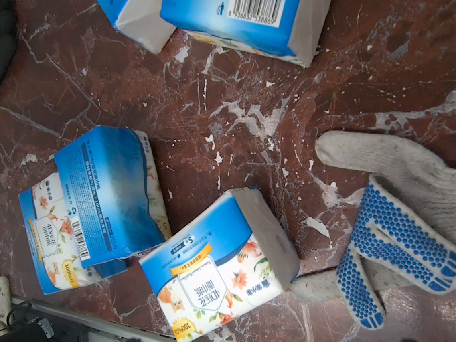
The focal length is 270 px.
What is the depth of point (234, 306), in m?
0.236
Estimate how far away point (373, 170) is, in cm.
24.1
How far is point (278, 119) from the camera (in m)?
0.281
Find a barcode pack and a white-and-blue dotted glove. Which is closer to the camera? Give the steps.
Barcode pack: pixel (94, 210), depth ≈ 29.2 cm
White-and-blue dotted glove: pixel (393, 239), depth ≈ 22.3 cm
Depths: 22.3 < 29.2
Closer to the camera: white-and-blue dotted glove
